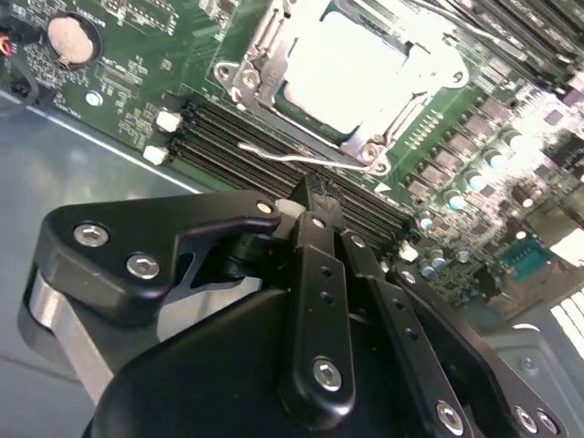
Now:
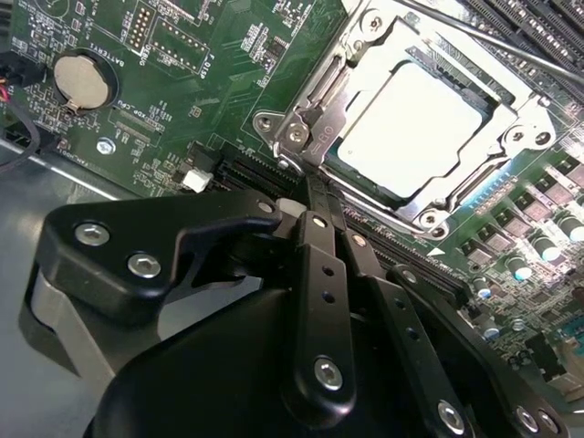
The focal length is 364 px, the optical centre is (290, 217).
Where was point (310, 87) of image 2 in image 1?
[256, 37]
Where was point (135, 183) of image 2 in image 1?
[121, 132]
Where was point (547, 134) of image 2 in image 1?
[461, 73]
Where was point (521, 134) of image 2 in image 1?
[437, 73]
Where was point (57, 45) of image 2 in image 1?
[50, 9]
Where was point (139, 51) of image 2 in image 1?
[116, 13]
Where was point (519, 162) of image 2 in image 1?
[442, 100]
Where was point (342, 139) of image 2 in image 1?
[287, 81]
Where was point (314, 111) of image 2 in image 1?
[262, 59]
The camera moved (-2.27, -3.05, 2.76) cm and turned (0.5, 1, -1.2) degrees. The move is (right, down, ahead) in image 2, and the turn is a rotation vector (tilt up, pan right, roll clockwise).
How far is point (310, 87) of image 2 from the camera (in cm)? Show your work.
Match in image 1: (256, 37)
Lens distortion: small
Without the rotation = (256, 37) rotated by (-0.5, -1, 1.2) degrees = (253, 40)
Disparity in x = 253 − 310 = -57 px
Pixels from centre = 253 − 290 = -37 px
Depth = (focal length × move right − pixels from centre × move ahead) ÷ disparity = (364 × (-2.27) − (-37) × 2.76) ÷ (-57) = (-826.28 − (-102.12)) ÷ (-57) = -724.16 ÷ (-57) = 12.7 cm
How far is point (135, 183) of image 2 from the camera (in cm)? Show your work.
Match in image 1: (121, 132)
Lens distortion: small
Without the rotation = (121, 132) rotated by (-0.5, -1, 1.2) degrees = (115, 131)
Disparity in y = 131 − 183 = -52 px
Pixels from centre = 131 − 217 = -86 px
Depth = (focal length × move down − pixels from centre × move ahead) ÷ disparity = (364 × (-3.05) − (-86) × 2.76) ÷ (-52) = (-1110.2 − (-237.36)) ÷ (-52) = -872.84 ÷ (-52) = 16.8 cm
